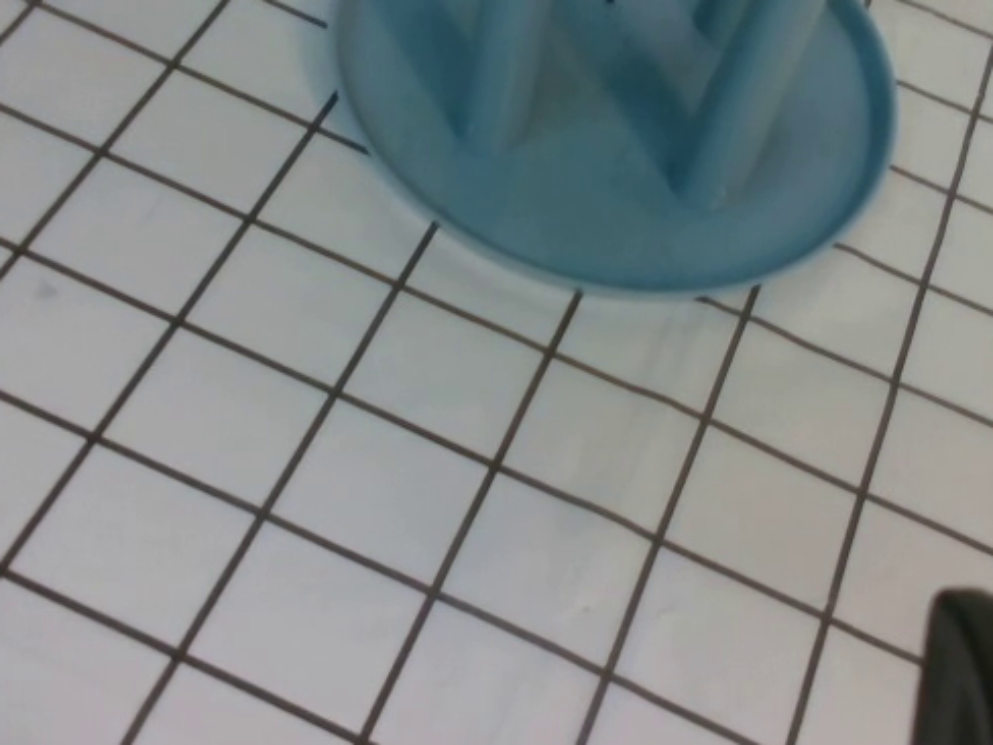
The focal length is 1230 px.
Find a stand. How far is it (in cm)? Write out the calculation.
Location: (487, 180)
Endpoints: (336, 64), (888, 64)
Span in pixels = 888 - 336 = 552 px
Physical span ~ 18.7 cm
Depth = focal length * physical span / span in pixels = 1230 * 18.7 / 552 = 41.7 cm
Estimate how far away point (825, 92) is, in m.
0.420
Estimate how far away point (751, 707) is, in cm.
31.4
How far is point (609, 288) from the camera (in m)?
0.361
